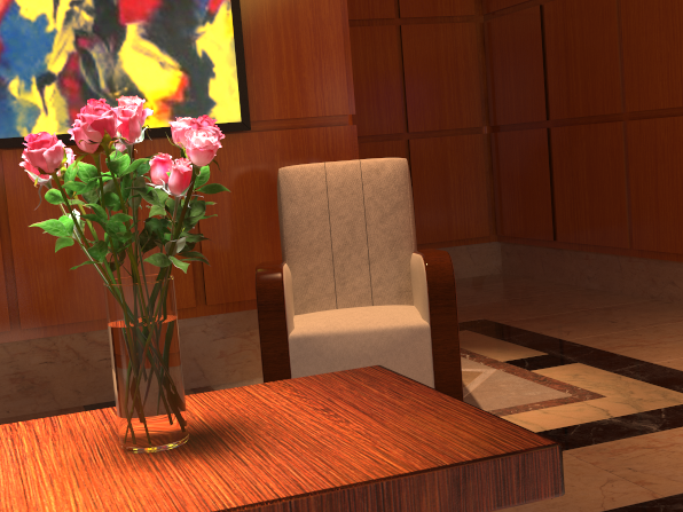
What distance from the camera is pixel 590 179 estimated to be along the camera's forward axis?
20.8ft

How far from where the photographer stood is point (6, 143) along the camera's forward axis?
4.10m

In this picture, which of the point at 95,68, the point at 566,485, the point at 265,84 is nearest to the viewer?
the point at 566,485

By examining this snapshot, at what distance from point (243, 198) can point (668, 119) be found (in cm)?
251

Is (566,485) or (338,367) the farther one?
(338,367)

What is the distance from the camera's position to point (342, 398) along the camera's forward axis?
198 cm

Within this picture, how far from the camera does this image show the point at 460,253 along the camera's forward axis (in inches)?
294

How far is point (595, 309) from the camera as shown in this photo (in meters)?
5.76

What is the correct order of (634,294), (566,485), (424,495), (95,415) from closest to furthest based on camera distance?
(424,495) < (95,415) < (566,485) < (634,294)

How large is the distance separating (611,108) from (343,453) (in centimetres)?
486

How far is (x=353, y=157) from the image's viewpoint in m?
4.74

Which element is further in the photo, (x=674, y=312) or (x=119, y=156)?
(x=674, y=312)

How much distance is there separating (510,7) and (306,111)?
2.93 m

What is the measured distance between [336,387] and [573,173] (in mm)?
4737

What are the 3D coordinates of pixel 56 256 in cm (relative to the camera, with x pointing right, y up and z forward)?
(-120, 0, 427)

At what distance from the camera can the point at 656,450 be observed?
320 cm

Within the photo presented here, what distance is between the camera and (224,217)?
452cm

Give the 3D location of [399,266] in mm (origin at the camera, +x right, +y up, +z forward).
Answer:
(235, -42, 4138)

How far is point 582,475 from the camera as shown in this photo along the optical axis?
302 cm

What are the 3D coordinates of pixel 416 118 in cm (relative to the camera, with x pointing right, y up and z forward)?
(53, 98, 721)

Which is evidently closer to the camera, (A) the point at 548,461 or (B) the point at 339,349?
(A) the point at 548,461

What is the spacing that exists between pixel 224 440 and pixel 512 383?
2.63 meters

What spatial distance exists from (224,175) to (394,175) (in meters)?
0.82
